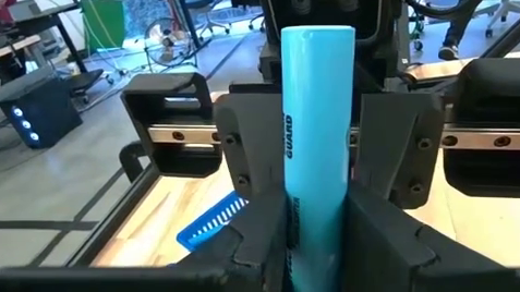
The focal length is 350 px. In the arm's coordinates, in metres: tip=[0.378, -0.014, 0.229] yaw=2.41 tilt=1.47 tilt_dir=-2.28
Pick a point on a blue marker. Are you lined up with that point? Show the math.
Blue marker: pixel (316, 167)
Spot straight below the gripper: below the image
Offset right in the image ≈ 0.003 m
Offset up in the image ≈ -0.015 m (measured parallel to the ground, though from here the point appears above the landing spot)
Image right, in the arm's axes = (cos(yaw), sin(yaw)) = (cos(2.41), sin(2.41)) = (-0.744, 0.668)
Image up, in the arm's axes = (-sin(yaw), cos(yaw)) = (-0.668, -0.744)
Move = offset right * image right + offset up * image up = 0.003 * (-0.744, 0.668) + (-0.015) * (-0.668, -0.744) = (0.008, 0.013) m
Target = tip + move = (0.378, -0.014) + (0.008, 0.013) = (0.386, -0.001) m
Distance to move = sqrt(0.008^2 + 0.013^2) = 0.015 m
Lined up (within 0.02 m)? 0.015 < 0.02, so yes
